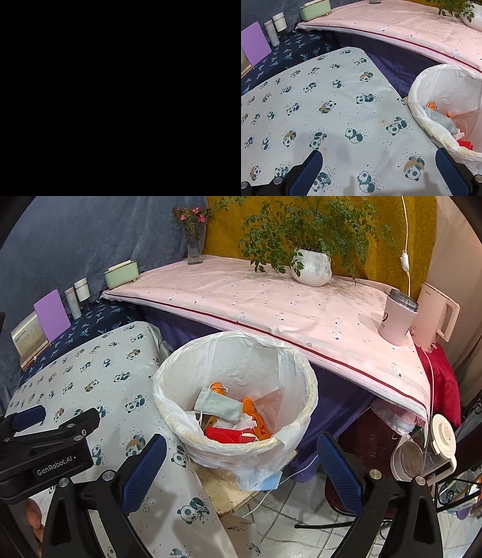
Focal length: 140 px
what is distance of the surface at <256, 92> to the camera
400 millimetres

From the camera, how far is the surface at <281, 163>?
212 millimetres

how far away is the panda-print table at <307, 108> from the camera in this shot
295 millimetres

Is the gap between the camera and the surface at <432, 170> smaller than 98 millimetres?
no

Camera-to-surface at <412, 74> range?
643 millimetres

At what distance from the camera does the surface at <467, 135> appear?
347 millimetres

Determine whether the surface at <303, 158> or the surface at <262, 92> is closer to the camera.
the surface at <303, 158>

